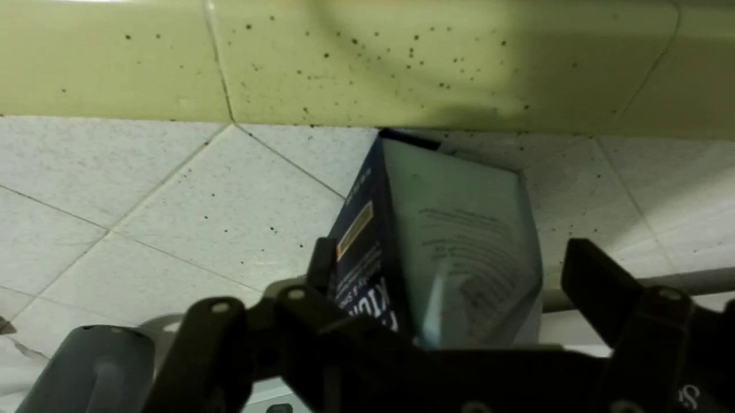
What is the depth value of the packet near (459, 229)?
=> 6.4 inches
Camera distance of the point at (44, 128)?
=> 6.7 inches
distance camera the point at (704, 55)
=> 5.7 inches
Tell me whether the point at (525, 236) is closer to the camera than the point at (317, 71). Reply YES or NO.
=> NO
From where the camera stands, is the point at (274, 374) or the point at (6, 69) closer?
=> The point at (274, 374)
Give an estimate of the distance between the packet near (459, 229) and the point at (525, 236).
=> 1.3 inches
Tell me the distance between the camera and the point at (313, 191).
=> 8.3 inches
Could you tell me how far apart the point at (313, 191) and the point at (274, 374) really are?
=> 4.3 inches
